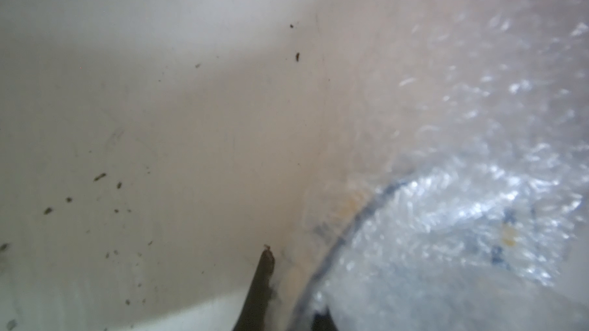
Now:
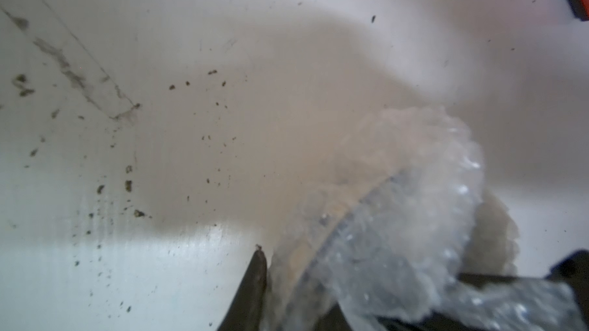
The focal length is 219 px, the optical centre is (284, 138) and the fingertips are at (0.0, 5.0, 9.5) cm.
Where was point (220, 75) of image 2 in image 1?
[112, 177]
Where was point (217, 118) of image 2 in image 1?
[120, 228]
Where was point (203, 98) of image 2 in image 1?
[95, 210]
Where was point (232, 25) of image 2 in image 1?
[111, 114]
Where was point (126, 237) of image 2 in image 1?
out of view
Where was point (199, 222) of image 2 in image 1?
out of view
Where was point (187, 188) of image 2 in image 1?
[101, 320]
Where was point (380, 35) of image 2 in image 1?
[311, 73]
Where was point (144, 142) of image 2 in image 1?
[25, 287]
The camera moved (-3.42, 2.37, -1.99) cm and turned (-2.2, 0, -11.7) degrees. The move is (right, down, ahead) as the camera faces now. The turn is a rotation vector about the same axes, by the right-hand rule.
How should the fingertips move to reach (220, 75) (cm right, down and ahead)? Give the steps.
Same point in image 1: (112, 177)
Lens distortion: small
Without the rotation = (112, 177) rotated by (2.2, 0, 11.7) degrees = (109, 133)
Shift in x = 109 - 220 = -111 px
Pixels from centre = 109 - 284 = -175 px
Depth = (focal length × move right - pixels from centre × move ahead) / shift = (219 × (-3.42) - (-175) × (-1.99)) / (-111) = (-748.98 - 348.25) / (-111) = -1097.23 / (-111) = 9.9 cm
Right of the camera ≈ -2.9 cm
Down from the camera ≈ -2.7 cm
Offset = (right, down, depth) - fingertips = (-2.9, -2.7, 9.9) - (0.0, 5.0, 9.5) = (-2.9, -7.7, 0.4) cm
If I closed now, would that point be between the fingertips? no
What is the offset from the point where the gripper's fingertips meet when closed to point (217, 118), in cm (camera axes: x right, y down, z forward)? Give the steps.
Same point in image 1: (120, 228)
Lens distortion: small
Without the rotation = (120, 228) rotated by (2.2, 0, 11.7) degrees = (108, 184)
Shift in x = 108 - 217 = -109 px
Pixels from centre = 108 - 284 = -176 px
Depth = (focal length × move right - pixels from centre × move ahead) / shift = (219 × (-3.42) - (-176) × (-1.99)) / (-109) = (-748.98 - 350.24) / (-109) = -1099.22 / (-109) = 10.1 cm
Right of the camera = (x - centre x) × depth / focal length = (217 - 284) × 10.1 / 219 = -3.1 cm
Down from the camera = (y - centre y) × depth / focal length = (118 - 138) × 10.1 / 219 = -0.9 cm
Offset = (right, down, depth) - fingertips = (-3.1, -0.9, 10.1) - (0.0, 5.0, 9.5) = (-3.1, -5.9, 0.6) cm
If I closed now, would that point be between the fingertips? no
